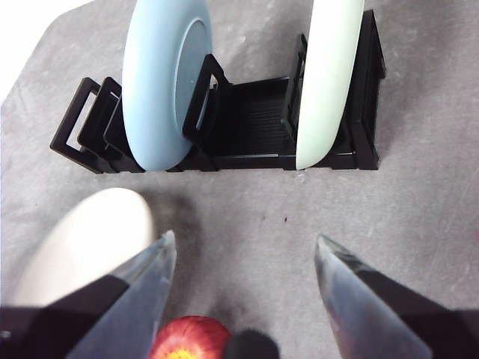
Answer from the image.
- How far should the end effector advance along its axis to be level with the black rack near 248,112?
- roughly 11.8 inches
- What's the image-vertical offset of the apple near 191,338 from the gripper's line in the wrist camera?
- 5.2 inches down
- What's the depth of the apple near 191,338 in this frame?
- roughly 10.1 inches
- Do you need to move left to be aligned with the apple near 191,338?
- yes
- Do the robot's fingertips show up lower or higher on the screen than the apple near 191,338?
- higher
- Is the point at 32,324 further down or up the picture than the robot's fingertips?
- down
